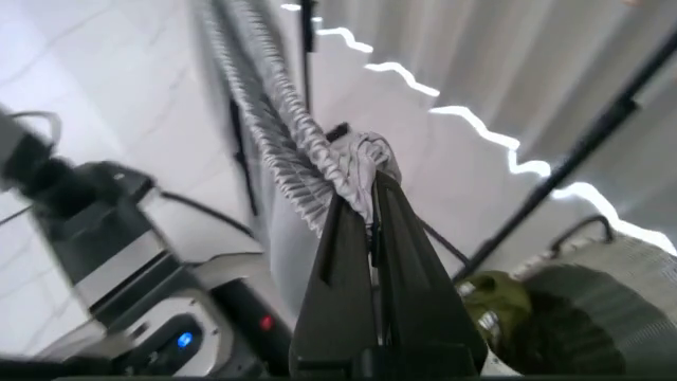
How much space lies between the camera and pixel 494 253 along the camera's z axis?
1134 millimetres

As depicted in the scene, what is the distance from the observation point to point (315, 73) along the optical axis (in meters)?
1.645

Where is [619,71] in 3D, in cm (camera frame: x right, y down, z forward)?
(81.5, -33.8, 96.2)

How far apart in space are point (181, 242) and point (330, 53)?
3.809 ft

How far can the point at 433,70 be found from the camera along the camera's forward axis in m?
1.491

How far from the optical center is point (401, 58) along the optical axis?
1612mm

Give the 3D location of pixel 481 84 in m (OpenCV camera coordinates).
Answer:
(0.584, -0.419, 1.348)

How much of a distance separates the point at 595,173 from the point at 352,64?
1122 mm

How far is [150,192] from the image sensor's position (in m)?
1.252

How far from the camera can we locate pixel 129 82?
1.570 meters

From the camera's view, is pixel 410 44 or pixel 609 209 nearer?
pixel 609 209

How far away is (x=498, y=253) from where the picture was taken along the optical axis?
113.5 centimetres

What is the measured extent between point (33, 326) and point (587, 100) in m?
1.793

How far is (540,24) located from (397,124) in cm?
60.5

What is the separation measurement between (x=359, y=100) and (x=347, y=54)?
0.338 metres

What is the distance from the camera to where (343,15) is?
5.751 ft

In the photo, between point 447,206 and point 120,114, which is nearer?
point 447,206

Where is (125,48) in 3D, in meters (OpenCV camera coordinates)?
(-1.052, -0.712, 1.704)

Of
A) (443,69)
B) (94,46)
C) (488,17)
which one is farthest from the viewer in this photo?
(94,46)

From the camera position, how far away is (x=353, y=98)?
5.100 ft

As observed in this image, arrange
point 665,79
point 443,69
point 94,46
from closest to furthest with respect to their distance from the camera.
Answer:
point 665,79
point 443,69
point 94,46

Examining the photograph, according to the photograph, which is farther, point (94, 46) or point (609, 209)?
point (94, 46)

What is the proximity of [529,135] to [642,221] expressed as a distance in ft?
1.519
